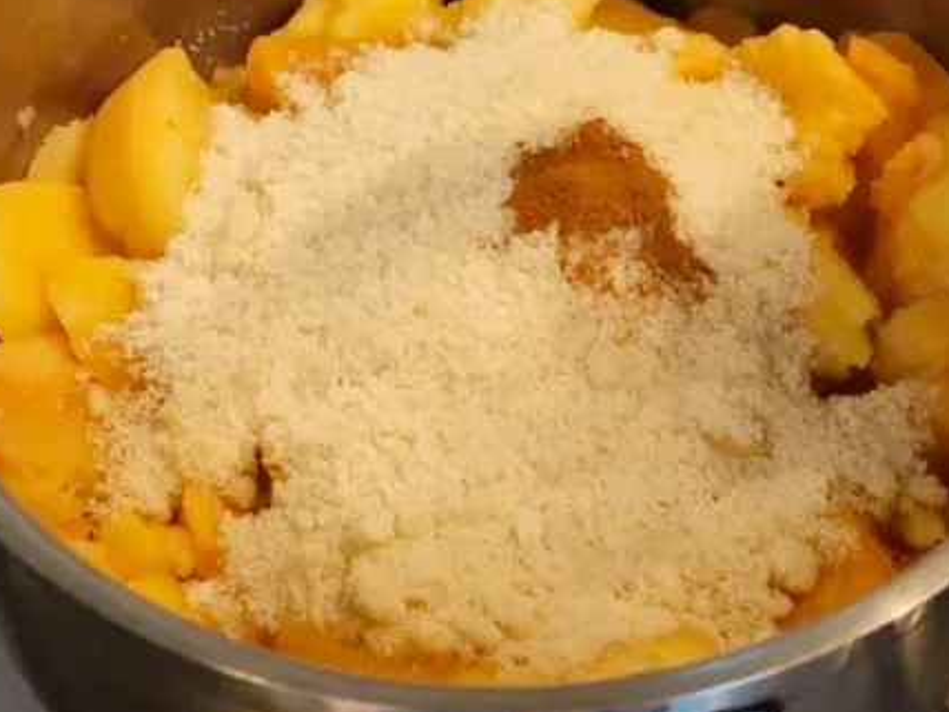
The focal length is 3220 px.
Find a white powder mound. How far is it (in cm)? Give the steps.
Pixel: (497, 362)
Endpoints: (145, 296), (921, 444)
Apparent size = √((921 − 145)² + (444 − 296)²) = 790 px
Real size ≈ 12.0 cm
Depth = focal length × real size / apparent size = 3220 × 12.0 / 790 = 48.9 cm
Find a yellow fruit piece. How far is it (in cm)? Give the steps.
Pixel: (149, 151)
Endpoints: (127, 251), (174, 47)
Apparent size = √((174 − 127)² + (251 − 47)²) = 209 px
Real size ≈ 3.3 cm
Depth = focal length × real size / apparent size = 3220 × 3.3 / 209 = 50.8 cm
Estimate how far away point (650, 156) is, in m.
0.51
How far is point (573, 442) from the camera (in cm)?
48.1
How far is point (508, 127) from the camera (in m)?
0.52
